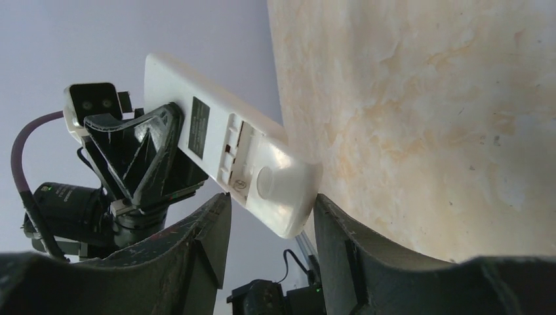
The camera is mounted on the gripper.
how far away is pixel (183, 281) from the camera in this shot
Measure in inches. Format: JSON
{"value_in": 3}

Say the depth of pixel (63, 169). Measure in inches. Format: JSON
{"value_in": 25}

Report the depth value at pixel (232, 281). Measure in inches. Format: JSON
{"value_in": 30}

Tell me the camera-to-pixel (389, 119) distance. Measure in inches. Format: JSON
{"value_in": 8}

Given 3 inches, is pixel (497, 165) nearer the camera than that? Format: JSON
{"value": false}

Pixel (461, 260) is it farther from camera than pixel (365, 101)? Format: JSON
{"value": false}

